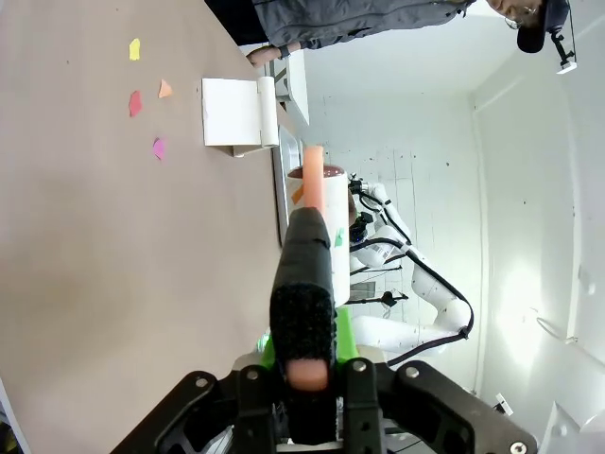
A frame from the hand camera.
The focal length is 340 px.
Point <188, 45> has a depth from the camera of 39 centimeters.
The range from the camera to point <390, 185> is 403 centimeters.
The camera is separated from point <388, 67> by 330 centimeters.
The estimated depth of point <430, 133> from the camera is 387 centimeters.
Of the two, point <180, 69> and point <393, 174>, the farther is point <393, 174>.
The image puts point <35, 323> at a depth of 16 centimeters.
